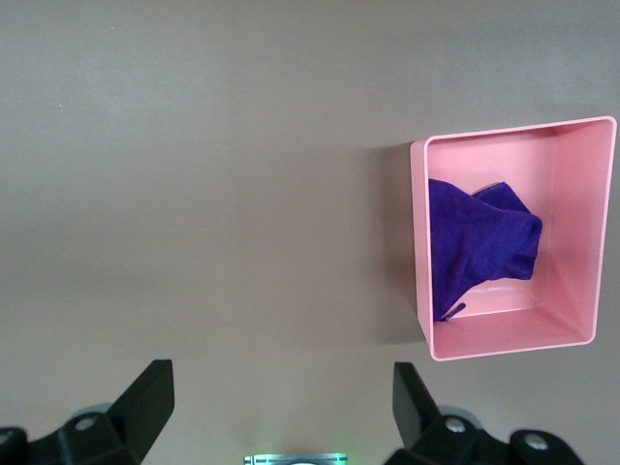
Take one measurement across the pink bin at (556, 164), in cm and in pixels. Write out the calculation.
Real size ≈ 33.1 cm
Edge pixels: (512, 128), (522, 350)
Size in pixels = √((522 - 512)² + (350 - 128)²) = 222 px
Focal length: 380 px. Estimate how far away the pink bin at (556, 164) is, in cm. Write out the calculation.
Distance from the camera = focal length · real size / size in pixels = 380 · 33.1 / 222 = 56.7 cm
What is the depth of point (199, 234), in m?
0.590
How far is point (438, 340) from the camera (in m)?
0.586
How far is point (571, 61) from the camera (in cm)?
53.6
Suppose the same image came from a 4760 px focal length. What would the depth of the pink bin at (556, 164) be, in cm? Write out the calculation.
Distance from the camera = focal length · real size / size in pixels = 4760 · 33.1 / 222 = 709.7 cm
